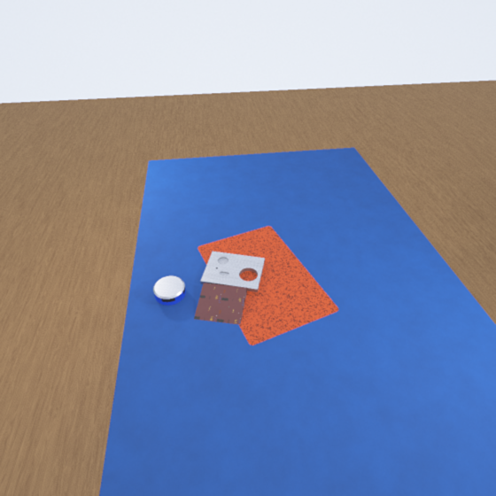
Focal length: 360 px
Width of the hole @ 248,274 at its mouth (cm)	5.4 centimetres
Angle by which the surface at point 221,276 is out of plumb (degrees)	86 degrees
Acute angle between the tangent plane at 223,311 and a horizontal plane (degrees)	10 degrees
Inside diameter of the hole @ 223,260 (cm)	3.3 centimetres
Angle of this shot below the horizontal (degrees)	42 degrees
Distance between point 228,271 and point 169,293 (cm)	18.5 centimetres
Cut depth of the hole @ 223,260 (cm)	0.5 centimetres
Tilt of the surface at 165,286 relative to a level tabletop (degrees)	0 degrees
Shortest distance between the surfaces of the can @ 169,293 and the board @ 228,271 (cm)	4.7 centimetres
